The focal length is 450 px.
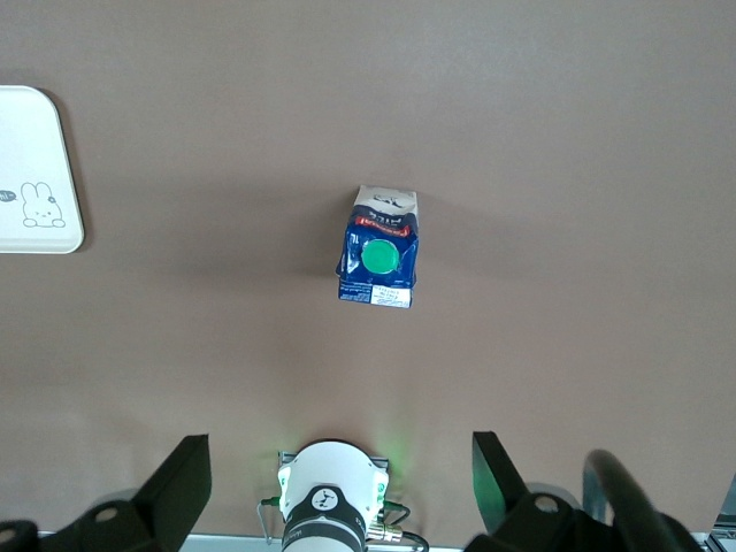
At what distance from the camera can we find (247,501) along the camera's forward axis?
796 millimetres

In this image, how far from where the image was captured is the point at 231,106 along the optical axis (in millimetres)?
562

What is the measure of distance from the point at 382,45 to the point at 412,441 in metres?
0.59

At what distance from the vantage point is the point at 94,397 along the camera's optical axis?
727 millimetres

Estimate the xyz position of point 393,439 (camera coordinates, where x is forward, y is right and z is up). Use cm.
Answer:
(73.6, 3.9, -26.8)

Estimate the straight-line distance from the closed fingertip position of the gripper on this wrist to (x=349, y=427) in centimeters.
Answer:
59.7

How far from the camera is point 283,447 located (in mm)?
749

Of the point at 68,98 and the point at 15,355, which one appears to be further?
the point at 15,355

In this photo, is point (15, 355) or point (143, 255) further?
point (15, 355)

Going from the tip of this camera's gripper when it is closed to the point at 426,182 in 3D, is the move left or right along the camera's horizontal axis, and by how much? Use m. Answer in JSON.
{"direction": "right", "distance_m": 0.084}

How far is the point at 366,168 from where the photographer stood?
1.917 feet

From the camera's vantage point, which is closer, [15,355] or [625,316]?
[625,316]

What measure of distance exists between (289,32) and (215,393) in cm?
53.8

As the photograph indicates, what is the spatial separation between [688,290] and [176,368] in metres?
0.77

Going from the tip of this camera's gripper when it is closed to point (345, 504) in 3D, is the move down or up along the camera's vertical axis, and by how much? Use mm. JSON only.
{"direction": "down", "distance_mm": 272}

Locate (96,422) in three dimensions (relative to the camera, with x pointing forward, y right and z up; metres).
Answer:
(0.745, -0.464, -0.245)

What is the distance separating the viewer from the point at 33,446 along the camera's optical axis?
0.77 meters

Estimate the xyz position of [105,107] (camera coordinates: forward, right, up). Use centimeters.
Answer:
(56.8, -34.2, 21.9)

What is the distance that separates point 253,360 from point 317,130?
0.36m

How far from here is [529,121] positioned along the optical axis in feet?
1.83

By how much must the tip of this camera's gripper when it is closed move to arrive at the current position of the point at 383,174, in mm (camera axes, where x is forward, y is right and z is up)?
(422, 28, 196)

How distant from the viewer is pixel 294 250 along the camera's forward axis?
0.63 metres

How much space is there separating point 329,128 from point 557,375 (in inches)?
19.51

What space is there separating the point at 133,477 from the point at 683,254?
955 millimetres

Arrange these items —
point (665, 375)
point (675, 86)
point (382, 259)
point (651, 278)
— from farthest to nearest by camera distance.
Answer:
point (665, 375)
point (651, 278)
point (675, 86)
point (382, 259)

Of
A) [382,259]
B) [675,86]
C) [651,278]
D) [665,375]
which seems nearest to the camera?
[382,259]

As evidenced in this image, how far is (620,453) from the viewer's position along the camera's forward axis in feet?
2.40
